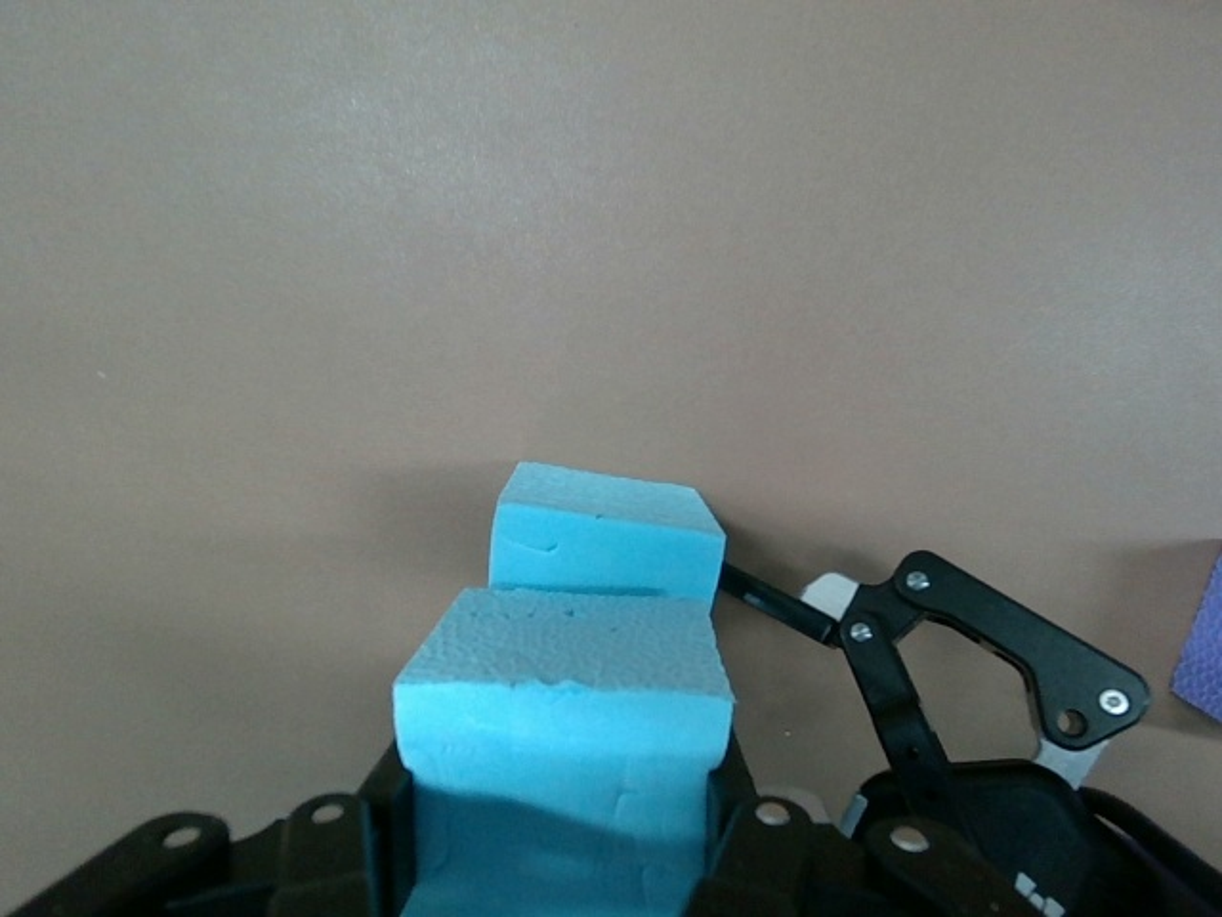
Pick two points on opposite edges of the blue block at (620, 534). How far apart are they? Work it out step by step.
Real size: about 5.8 cm
Edge pixels: (495, 523), (725, 544)
Apparent size = sqrt((725 - 495)^2 + (544 - 523)^2) = 231 px
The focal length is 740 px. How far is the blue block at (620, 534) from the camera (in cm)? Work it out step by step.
Distance from the camera = focal length * real size / apparent size = 740 * 5.8 / 231 = 18.6 cm
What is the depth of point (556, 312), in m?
0.24
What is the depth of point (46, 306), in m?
0.23
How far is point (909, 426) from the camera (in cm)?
24.7
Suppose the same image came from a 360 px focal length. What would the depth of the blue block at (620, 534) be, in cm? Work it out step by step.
Distance from the camera = focal length * real size / apparent size = 360 * 5.8 / 231 = 9.0 cm
